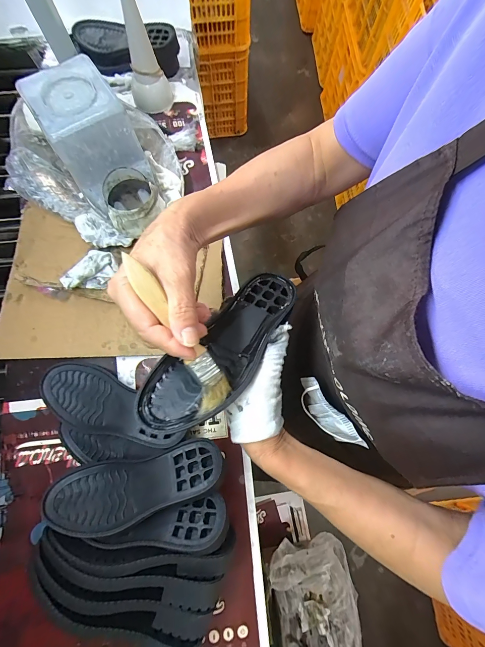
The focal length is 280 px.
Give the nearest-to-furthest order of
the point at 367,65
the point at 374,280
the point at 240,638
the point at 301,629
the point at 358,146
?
1. the point at 374,280
2. the point at 358,146
3. the point at 240,638
4. the point at 301,629
5. the point at 367,65

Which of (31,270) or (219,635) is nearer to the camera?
(219,635)

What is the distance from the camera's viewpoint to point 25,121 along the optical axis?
0.45 m

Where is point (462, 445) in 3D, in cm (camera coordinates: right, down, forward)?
(12.9, 7.2, 16.6)

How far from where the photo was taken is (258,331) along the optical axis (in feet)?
0.94

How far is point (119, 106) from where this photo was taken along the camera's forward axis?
335 millimetres

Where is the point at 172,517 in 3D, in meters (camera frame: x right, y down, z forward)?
(-0.076, 0.212, 0.309)

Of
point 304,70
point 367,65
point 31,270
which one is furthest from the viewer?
point 304,70

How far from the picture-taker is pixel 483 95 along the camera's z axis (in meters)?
0.17

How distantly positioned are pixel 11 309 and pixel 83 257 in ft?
0.43

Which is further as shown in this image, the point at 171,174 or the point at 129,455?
the point at 171,174

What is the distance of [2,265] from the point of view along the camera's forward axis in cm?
50.2

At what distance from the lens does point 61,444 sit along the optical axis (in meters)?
0.38

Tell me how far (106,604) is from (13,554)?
6.39 inches

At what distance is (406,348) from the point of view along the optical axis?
15.7cm

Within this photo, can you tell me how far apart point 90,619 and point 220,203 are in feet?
1.40

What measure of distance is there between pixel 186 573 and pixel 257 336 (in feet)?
0.86

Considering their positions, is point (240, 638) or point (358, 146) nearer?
point (358, 146)

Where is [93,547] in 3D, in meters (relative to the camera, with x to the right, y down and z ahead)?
(-0.158, 0.238, 0.300)

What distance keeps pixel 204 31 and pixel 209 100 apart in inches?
11.04

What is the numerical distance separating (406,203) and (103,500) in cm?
41.8

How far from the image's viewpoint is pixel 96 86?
34.7cm

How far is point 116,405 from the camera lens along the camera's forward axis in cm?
36.2
